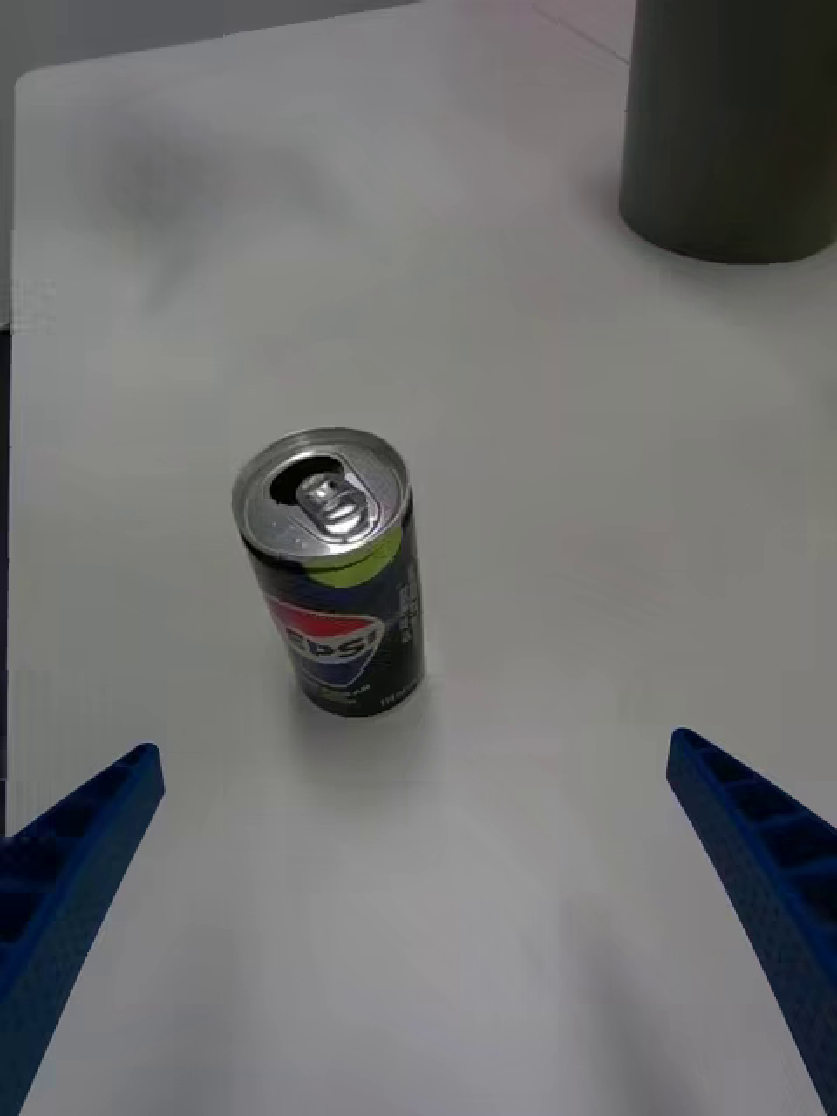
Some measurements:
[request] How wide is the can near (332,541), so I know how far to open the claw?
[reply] 5 cm
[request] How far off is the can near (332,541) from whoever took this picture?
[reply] 19 cm
